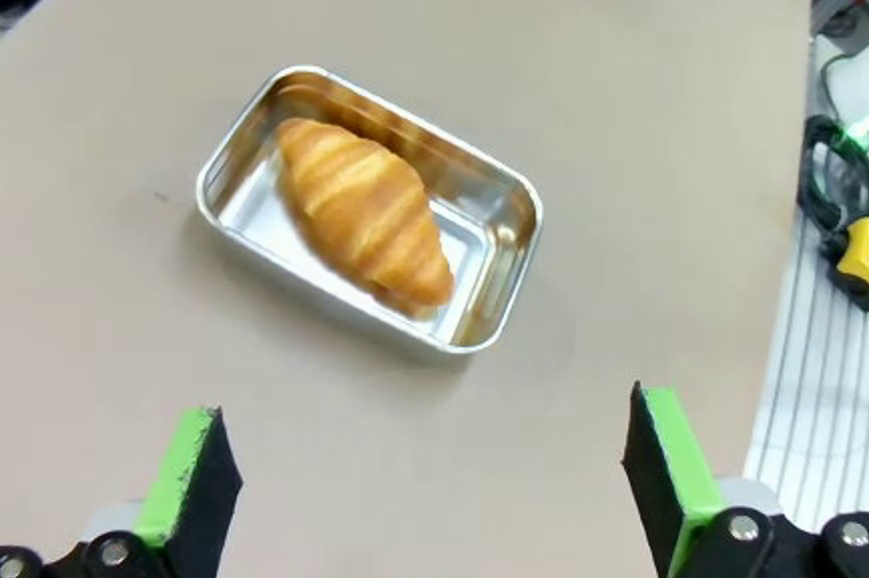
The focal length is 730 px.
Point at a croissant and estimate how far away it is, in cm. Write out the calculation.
Location: (360, 197)
Opposite edges: (337, 128), (392, 300)
Size in pixels = √((392 − 337)² + (300 − 128)²) = 181 px
True size ≈ 10.8 cm
Depth = focal length × true size / size in pixels = 730 × 10.8 / 181 = 43.6 cm
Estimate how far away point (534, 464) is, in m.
0.413
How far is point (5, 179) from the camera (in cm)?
39.7
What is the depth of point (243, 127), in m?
0.416
